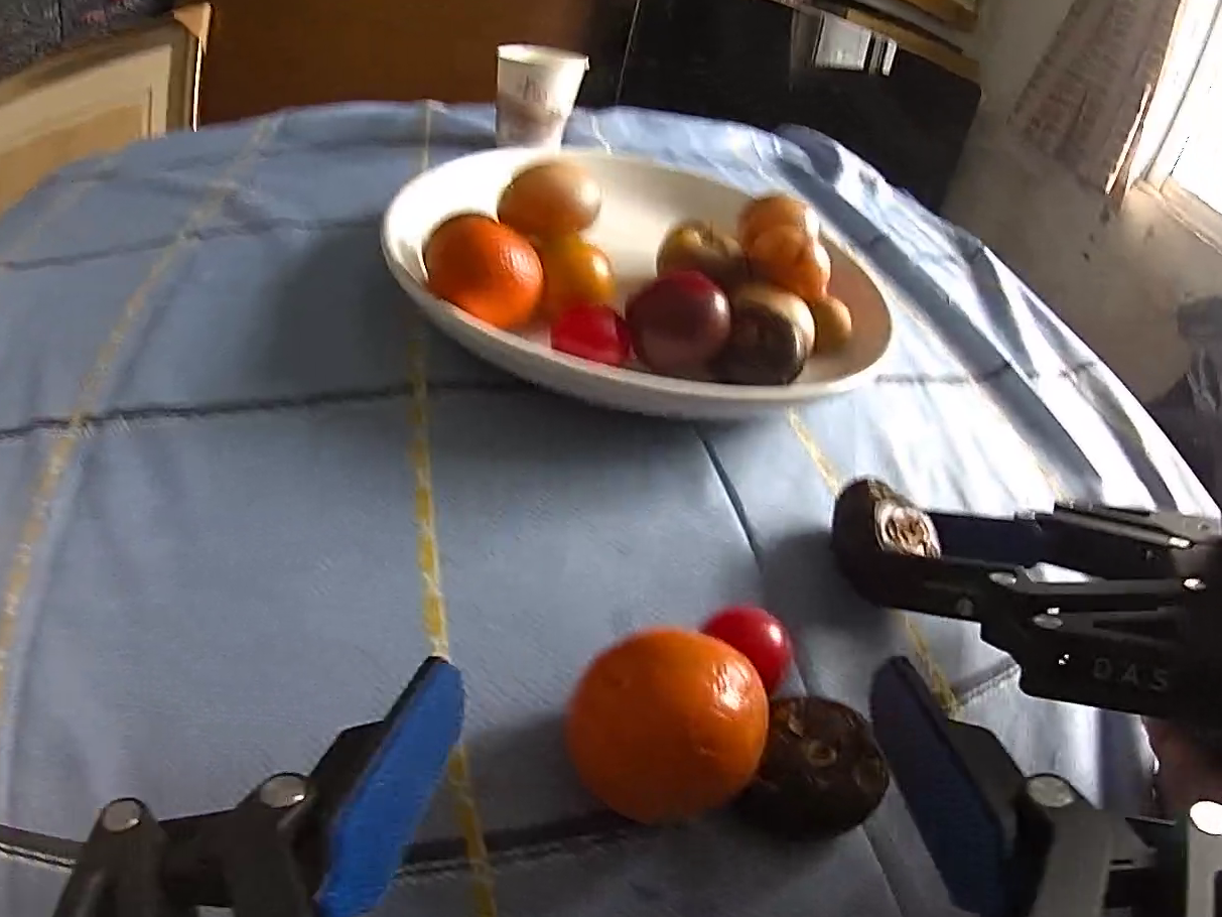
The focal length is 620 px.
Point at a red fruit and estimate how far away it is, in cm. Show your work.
Position in the image: (750, 631)
Edges: (723, 610), (788, 669)
Size in pixels = √((788 − 723)² + (669 − 610)²) = 88 px
True size ≈ 2.4 cm
Depth = focal length × true size ÷ size in pixels = 620 × 2.4 ÷ 88 = 16.9 cm
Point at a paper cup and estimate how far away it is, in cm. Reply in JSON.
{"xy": [536, 80], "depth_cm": 37.8}
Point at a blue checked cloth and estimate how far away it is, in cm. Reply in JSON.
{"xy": [178, 417], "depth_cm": 18.3}
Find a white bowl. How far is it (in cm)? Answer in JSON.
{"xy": [649, 199], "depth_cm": 37.0}
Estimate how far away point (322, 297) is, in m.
0.248
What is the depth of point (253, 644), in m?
0.144
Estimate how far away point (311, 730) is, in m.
0.135
